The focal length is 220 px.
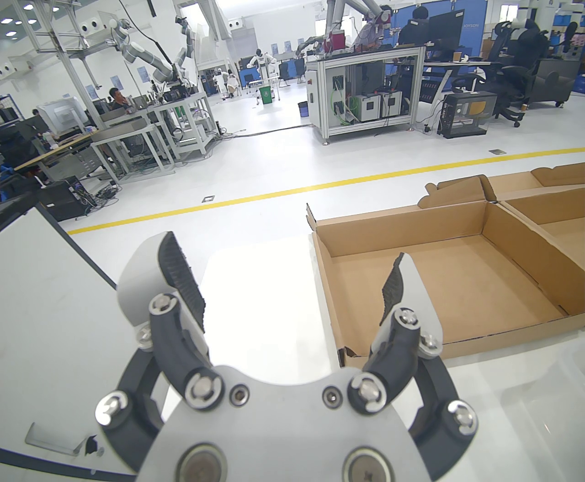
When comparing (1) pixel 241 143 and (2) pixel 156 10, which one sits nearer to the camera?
(1) pixel 241 143

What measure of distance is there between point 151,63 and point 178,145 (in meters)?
1.089

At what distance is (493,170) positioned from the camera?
5.925 ft

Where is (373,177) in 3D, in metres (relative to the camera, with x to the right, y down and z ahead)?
(0.832, -0.611, 2.027)

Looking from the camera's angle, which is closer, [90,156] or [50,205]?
[50,205]

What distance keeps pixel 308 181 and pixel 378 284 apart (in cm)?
196.4

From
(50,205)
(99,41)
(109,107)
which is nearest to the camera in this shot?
(50,205)

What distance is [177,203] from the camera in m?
2.319

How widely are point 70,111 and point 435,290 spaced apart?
4.534m

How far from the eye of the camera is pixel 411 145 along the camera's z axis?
2419 millimetres

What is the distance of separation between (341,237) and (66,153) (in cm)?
421.0

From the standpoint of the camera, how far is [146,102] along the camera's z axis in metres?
3.469

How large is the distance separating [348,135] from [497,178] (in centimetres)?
273.8

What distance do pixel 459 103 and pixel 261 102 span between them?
5.445 m

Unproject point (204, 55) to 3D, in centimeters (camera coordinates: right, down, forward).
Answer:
(-181.1, -423.3, 470.7)

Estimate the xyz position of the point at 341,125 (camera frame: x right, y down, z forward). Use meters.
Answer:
(0.750, -1.550, 2.834)

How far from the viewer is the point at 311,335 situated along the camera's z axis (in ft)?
1.045

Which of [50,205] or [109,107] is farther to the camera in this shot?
[109,107]

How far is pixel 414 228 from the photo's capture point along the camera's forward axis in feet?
1.293

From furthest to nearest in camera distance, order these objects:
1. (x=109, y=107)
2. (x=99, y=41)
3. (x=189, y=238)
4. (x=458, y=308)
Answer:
(x=109, y=107) > (x=99, y=41) > (x=189, y=238) > (x=458, y=308)

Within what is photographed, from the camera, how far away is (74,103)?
290.2 cm

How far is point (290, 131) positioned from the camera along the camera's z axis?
362.2cm

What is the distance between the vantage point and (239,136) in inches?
153.90
